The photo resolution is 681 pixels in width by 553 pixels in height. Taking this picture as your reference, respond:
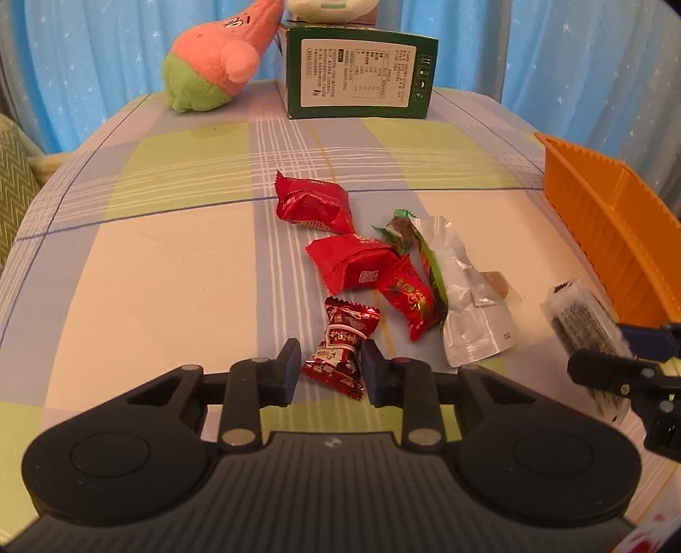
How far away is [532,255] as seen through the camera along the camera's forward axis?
0.240 metres

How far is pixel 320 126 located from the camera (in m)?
0.367

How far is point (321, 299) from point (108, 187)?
0.262m

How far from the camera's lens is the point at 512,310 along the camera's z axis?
0.199 m

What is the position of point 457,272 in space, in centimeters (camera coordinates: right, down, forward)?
(8.0, 0.2, 19.2)

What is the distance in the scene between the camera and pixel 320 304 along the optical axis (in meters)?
0.195

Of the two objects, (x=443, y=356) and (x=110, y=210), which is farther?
(x=110, y=210)

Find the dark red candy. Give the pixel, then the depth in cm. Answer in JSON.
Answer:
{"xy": [341, 348], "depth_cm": 15.0}

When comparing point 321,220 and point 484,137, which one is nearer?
point 321,220

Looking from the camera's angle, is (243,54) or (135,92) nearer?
(243,54)

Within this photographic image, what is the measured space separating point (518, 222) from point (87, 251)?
1.291 feet

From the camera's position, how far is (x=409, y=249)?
0.712 feet

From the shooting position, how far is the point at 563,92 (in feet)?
1.849

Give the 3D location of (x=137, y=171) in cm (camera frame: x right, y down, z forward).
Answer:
(-21.1, -10.6, 28.8)

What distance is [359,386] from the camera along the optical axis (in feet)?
0.490

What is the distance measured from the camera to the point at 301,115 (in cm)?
37.8

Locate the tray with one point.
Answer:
[613,238]

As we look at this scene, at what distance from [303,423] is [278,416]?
0.013 meters

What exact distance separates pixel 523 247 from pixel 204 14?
0.801 meters
